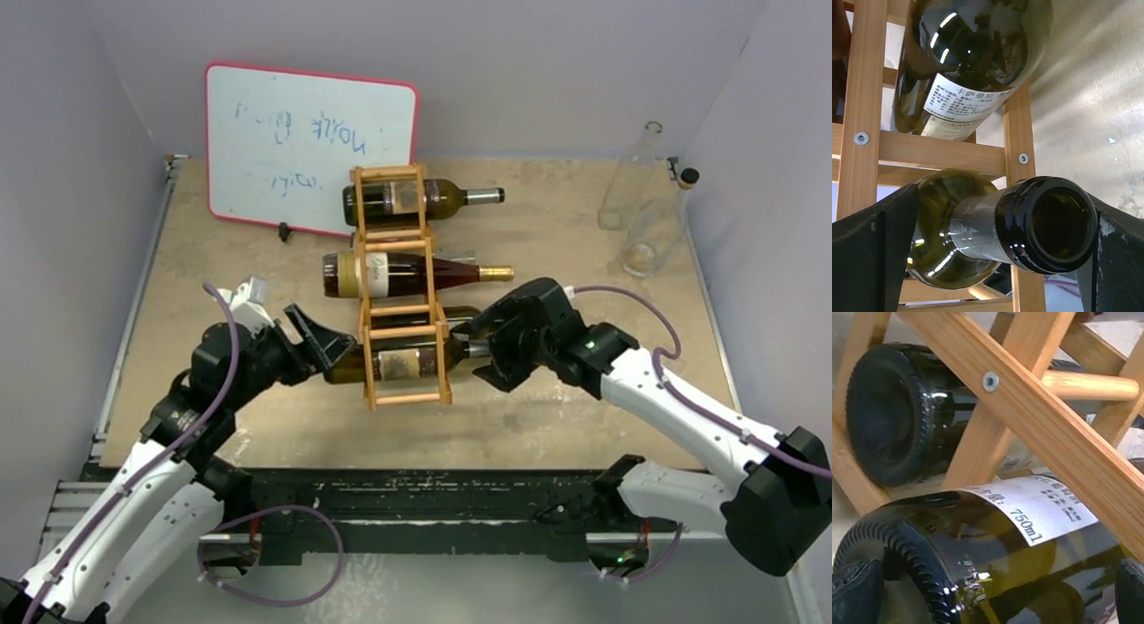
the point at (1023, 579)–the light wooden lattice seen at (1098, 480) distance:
1.6 inches
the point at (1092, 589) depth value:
6.5 inches
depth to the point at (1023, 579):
5.7 inches
